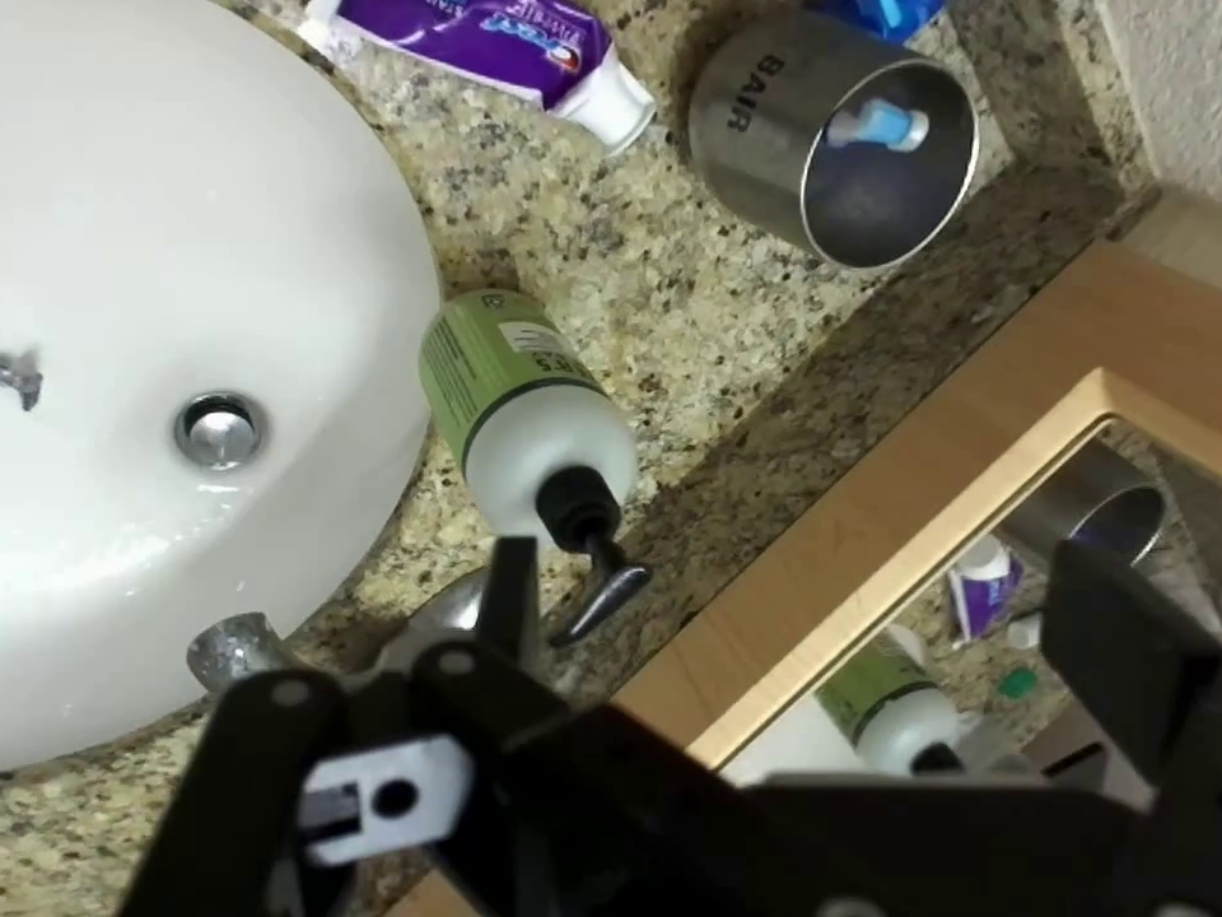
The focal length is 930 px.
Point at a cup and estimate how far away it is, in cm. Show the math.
Pixel: (755, 158)
Opposite edges: (698, 73), (965, 201)
Span in the image = sqrt((965 - 698)^2 + (201 - 73)^2) = 296 px
Real span: about 11.9 cm
Depth = focal length * real span / span in the image = 930 * 11.9 / 296 = 37.4 cm
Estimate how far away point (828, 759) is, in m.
0.816
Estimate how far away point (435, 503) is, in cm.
48.0
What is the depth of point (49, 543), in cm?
50.6
